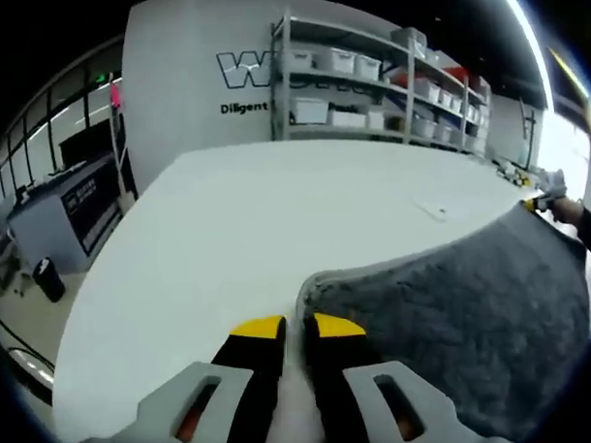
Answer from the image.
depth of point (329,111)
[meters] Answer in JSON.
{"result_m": 2.052}

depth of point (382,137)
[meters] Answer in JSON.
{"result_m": 2.619}

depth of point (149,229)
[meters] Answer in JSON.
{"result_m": 0.207}

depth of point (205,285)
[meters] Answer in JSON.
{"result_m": 0.141}

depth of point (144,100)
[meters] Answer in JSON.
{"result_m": 1.469}

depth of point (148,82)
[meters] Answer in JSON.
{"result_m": 1.383}

